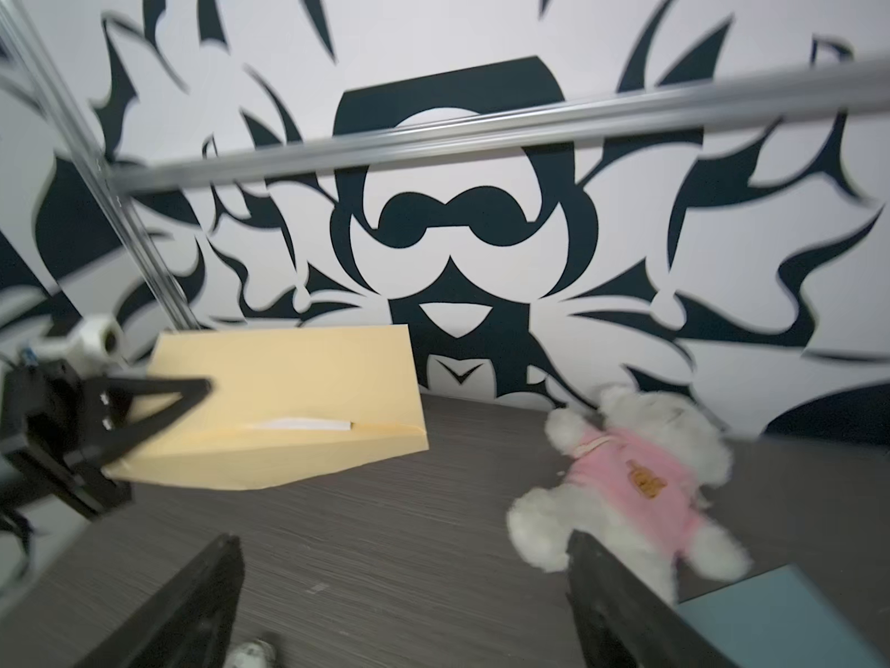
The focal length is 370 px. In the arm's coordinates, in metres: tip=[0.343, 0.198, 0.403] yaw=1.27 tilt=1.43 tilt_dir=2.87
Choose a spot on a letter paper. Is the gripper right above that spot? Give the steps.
Letter paper: pixel (301, 425)
Going straight down, the gripper lands: below the image
Gap right in the image ≈ -0.093 m
Gap up in the image ≈ 0.127 m
Image right, in the arm's axes = (cos(yaw), sin(yaw)) = (cos(1.27), sin(1.27)) = (0.296, 0.955)
Image up, in the arm's axes = (-sin(yaw), cos(yaw)) = (-0.955, 0.296)
Move = gap right · image right + gap up · image up = -0.093 · (0.296, 0.955) + 0.127 · (-0.955, 0.296) = (-0.149, -0.051) m
New position = tip + move = (0.343, 0.198) + (-0.149, -0.051) = (0.194, 0.147) m
Length of the move = √((-0.149)² + (-0.051)²) = 0.157 m
Lined up (within 0.02 m)? 0.157 ≥ 0.02, so no
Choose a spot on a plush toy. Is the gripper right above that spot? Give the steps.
Plush toy: pixel (636, 480)
Going straight down, the gripper lands: below the image
Gap right in the image ≈ 0.197 m
Gap up in the image ≈ 0.207 m
Image right, in the arm's axes = (cos(yaw), sin(yaw)) = (cos(1.27), sin(1.27)) = (0.296, 0.955)
Image up, in the arm's axes = (-sin(yaw), cos(yaw)) = (-0.955, 0.296)
Move = gap right · image right + gap up · image up = 0.197 · (0.296, 0.955) + 0.207 · (-0.955, 0.296) = (-0.139, 0.249) m
New position = tip + move = (0.343, 0.198) + (-0.139, 0.249) = (0.204, 0.447) m
Length of the move = √((-0.139)² + 0.249²) = 0.285 m
Lined up (within 0.02 m)? 0.285 ≥ 0.02, so no
